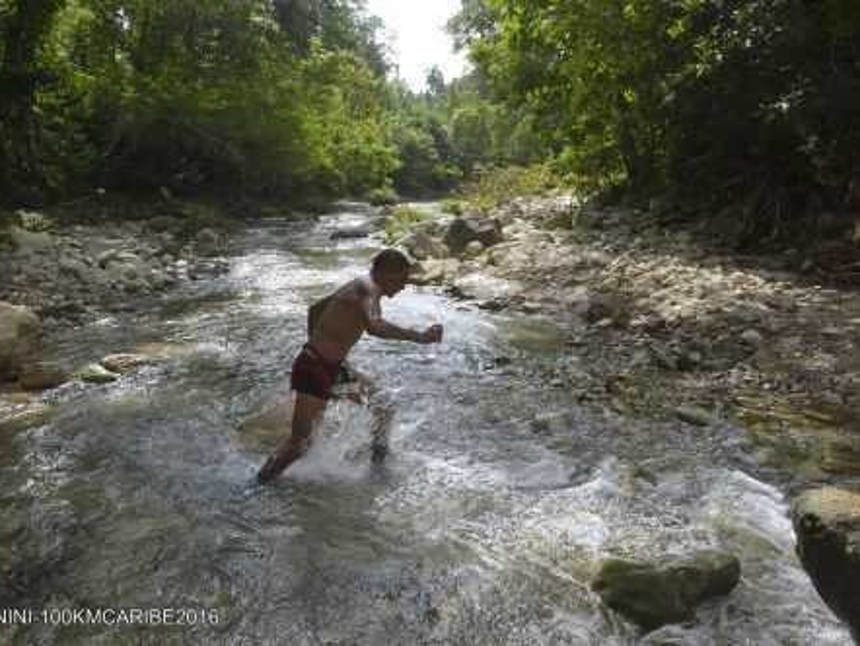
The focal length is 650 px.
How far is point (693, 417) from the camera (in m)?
5.121
